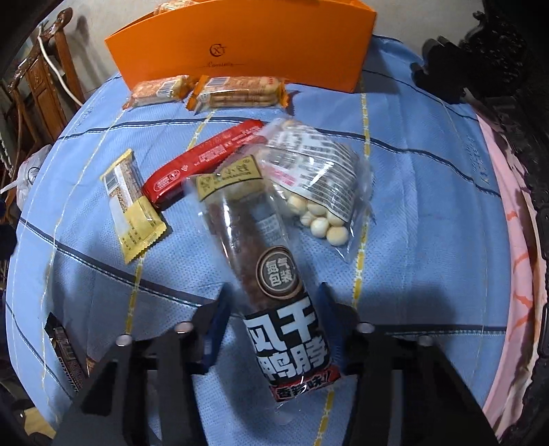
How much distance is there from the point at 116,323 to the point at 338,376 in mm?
162

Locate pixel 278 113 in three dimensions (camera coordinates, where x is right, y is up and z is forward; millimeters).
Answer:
(2, 117, 182)

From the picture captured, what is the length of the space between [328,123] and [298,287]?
158mm

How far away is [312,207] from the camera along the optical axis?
12.8cm

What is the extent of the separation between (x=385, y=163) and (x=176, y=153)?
18.8 centimetres

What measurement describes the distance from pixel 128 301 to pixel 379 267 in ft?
0.609

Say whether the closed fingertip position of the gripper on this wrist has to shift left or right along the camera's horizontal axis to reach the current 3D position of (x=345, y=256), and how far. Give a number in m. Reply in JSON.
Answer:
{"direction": "right", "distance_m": 0.045}

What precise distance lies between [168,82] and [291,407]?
0.336 m

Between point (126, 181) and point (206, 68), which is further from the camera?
point (206, 68)

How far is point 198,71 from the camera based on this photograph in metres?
0.191

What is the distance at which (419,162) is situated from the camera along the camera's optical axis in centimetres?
16.3

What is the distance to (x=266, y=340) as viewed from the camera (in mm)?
93

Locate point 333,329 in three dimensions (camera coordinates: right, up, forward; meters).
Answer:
(0.026, -0.043, 0.086)

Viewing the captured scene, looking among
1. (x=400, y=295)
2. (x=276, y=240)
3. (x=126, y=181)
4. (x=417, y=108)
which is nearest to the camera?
(x=276, y=240)

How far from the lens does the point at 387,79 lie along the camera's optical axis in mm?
214

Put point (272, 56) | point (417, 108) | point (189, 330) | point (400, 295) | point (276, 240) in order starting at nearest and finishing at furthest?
1. point (189, 330)
2. point (276, 240)
3. point (400, 295)
4. point (272, 56)
5. point (417, 108)

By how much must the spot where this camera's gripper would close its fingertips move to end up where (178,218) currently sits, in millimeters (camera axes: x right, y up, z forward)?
(-74, 48, 18)

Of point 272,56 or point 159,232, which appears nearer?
point 159,232

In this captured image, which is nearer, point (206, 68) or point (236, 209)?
point (236, 209)

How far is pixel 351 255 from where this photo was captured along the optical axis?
0.446ft

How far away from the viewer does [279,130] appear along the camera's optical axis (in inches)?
5.70

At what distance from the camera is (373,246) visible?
137mm

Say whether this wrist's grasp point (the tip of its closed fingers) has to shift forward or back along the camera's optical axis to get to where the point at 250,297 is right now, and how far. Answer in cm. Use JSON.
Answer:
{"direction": "back", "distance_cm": 3.3}

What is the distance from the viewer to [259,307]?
0.309ft

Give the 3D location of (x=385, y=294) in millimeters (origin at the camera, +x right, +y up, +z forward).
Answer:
(75, -42, 126)

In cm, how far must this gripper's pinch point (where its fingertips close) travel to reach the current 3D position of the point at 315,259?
3.2

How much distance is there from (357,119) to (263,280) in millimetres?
183
